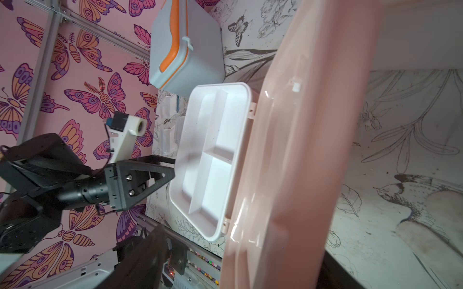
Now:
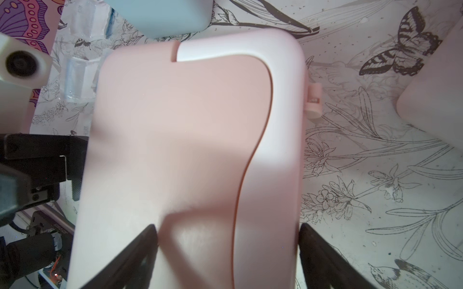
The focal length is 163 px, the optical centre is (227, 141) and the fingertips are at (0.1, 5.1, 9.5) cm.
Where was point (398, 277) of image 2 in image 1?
[403, 189]
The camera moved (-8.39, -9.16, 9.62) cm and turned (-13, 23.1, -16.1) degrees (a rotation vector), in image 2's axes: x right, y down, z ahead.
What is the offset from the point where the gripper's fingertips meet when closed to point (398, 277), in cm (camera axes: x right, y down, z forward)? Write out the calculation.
Match in image 1: (403, 189)
Lens distortion: small
Corrected for the turn = (403, 189) rotated by (13, -23.1, 16.1) degrees = (287, 170)
Shift in x = 287 − 398 = -111 px
Pixels from centre = 287 − 227 = 60 px
Depth = (focal length × move right − pixels from centre × move ahead) / shift = (163 × (-8.39) − 60 × 9.62) / (-111) = (-1367.57 − 577.2) / (-111) = -1944.77 / (-111) = 17.5 cm
Right of the camera ≈ 18.5 cm
Down from the camera ≈ 13.6 cm
Offset = (right, down, depth) − fingertips = (18.5, 13.6, 17.5) − (0.1, 5.1, 9.5) = (18.4, 8.5, 8.0) cm
Between the fingers? no
